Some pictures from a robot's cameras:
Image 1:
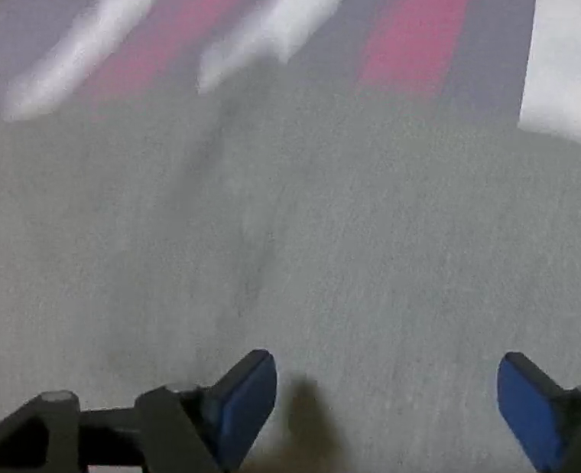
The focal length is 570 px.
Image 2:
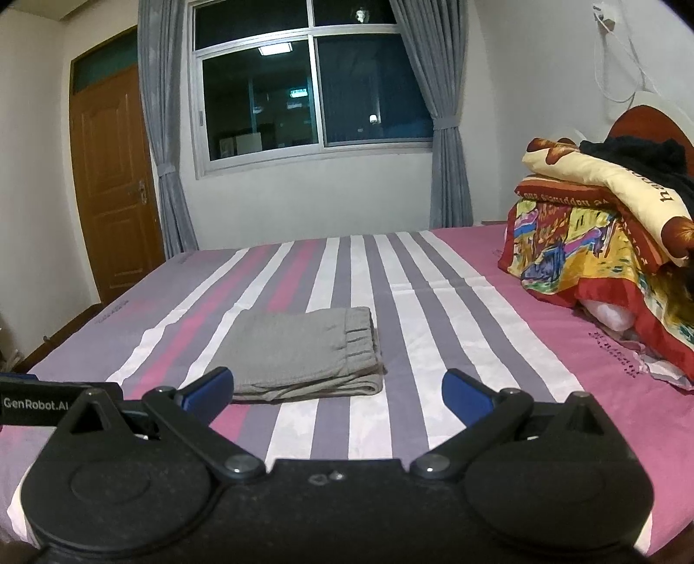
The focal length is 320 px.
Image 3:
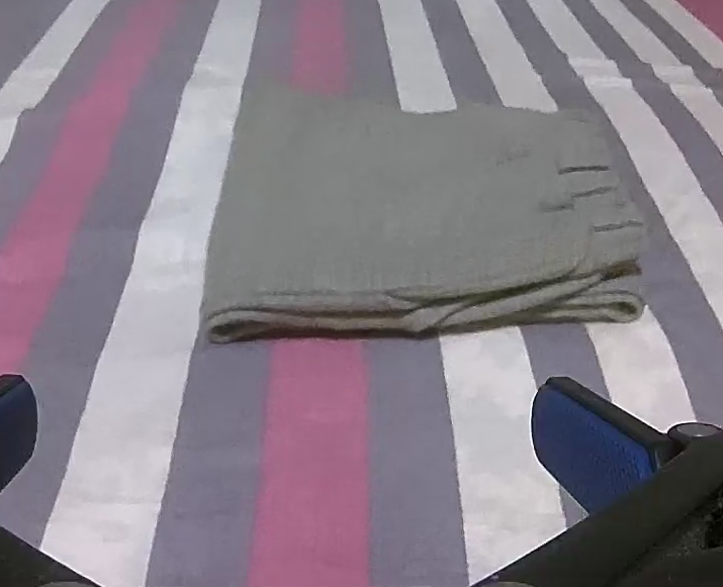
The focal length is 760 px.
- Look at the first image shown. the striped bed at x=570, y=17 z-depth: 32.6 cm
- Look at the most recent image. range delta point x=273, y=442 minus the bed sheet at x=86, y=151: -21.3 cm
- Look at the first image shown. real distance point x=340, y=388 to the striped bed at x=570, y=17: 29.5 cm
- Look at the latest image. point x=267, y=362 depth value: 43.8 cm
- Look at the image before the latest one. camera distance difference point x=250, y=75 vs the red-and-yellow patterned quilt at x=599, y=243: 133.9 cm
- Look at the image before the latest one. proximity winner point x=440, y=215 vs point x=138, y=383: point x=138, y=383
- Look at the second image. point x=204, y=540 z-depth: 3.6 cm
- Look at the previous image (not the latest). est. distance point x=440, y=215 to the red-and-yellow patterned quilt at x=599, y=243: 160.1 cm
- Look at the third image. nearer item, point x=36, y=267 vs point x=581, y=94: point x=36, y=267
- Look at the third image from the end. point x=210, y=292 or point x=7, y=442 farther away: point x=210, y=292
